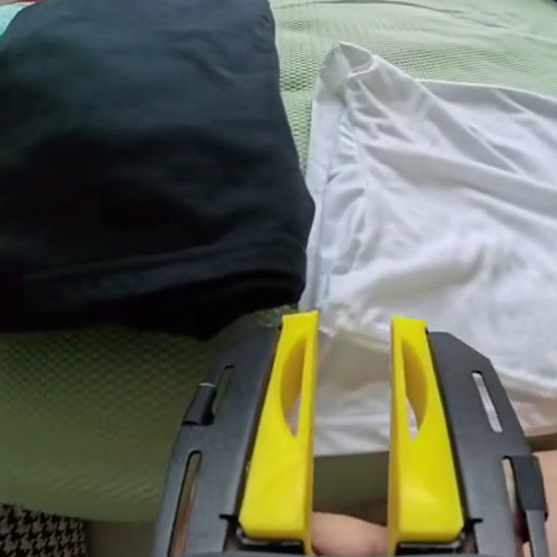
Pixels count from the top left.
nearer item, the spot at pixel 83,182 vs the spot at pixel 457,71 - the spot at pixel 83,182
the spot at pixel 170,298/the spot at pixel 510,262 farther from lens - the spot at pixel 510,262
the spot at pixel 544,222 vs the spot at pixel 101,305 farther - the spot at pixel 544,222
